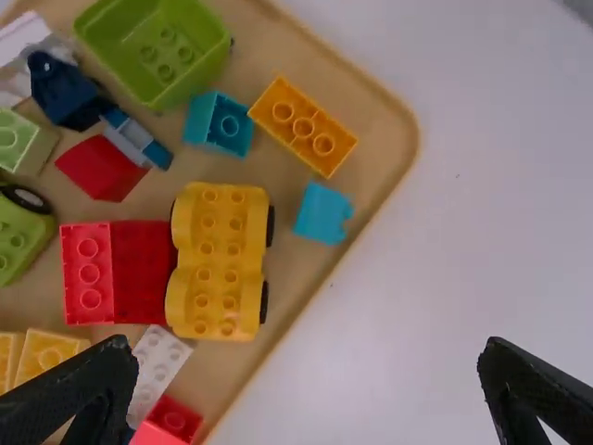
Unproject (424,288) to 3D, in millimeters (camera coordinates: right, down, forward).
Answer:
(83, 43, 250)

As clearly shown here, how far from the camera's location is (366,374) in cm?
24.8

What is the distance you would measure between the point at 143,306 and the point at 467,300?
215mm

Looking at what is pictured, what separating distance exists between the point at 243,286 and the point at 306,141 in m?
0.098

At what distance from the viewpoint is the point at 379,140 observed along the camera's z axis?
0.810 feet

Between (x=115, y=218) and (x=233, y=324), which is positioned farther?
(x=115, y=218)

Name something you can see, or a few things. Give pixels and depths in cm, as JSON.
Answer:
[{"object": "small red plastic brick", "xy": [174, 422], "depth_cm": 23.1}, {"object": "wooden tray", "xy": [391, 153], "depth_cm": 24.7}, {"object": "wide red studded block", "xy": [117, 271], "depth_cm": 22.3}, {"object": "orange plastic brick", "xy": [303, 126], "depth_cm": 22.6}, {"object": "teal brick", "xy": [220, 125], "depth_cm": 22.0}, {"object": "long white studded brick", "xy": [159, 366], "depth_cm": 23.4}]

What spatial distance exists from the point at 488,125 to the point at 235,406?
261mm

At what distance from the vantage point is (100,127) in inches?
9.52

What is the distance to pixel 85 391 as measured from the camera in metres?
0.075

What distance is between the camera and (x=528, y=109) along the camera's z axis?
0.834ft

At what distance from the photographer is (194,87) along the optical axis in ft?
0.711

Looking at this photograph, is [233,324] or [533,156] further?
[533,156]

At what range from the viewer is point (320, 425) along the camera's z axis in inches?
9.73

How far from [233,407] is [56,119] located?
0.212 m

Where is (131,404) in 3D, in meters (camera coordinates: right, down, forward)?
(-0.113, 0.116, 0.234)

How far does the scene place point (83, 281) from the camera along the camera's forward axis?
0.226 m
